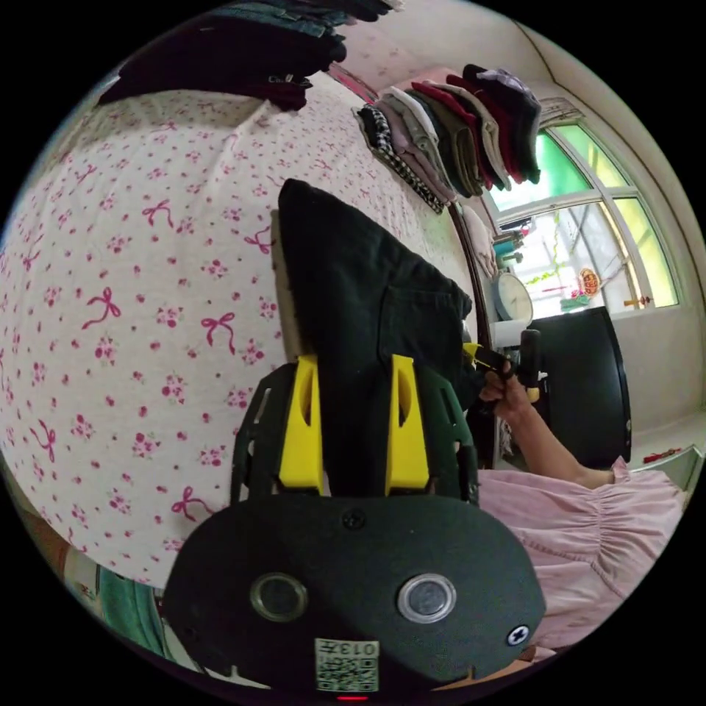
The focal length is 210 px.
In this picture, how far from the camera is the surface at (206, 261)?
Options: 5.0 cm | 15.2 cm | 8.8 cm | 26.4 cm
15.2 cm
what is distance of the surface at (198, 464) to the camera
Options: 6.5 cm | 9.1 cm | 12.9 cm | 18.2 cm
12.9 cm
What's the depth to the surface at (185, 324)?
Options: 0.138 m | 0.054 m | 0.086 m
0.138 m
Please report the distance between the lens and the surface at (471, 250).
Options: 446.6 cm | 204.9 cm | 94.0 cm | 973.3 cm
94.0 cm
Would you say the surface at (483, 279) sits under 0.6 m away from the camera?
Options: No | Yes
No
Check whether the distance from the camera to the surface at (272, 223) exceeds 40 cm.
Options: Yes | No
No
